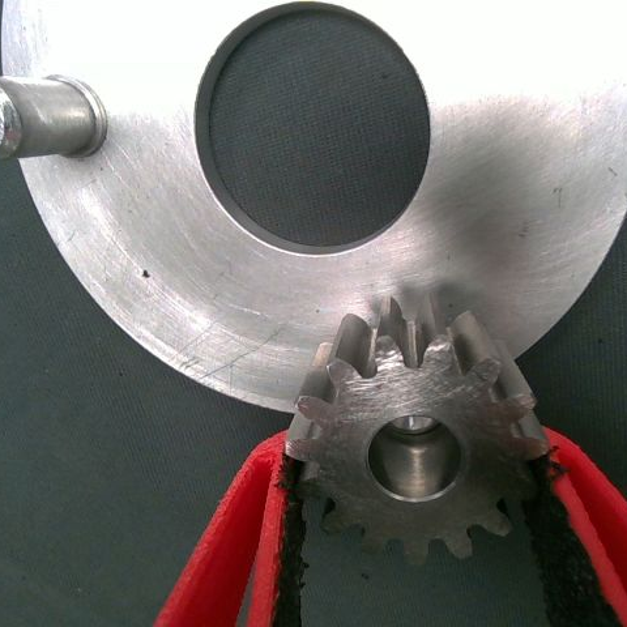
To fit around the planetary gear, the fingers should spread 37 mm.
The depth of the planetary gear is 86 mm.
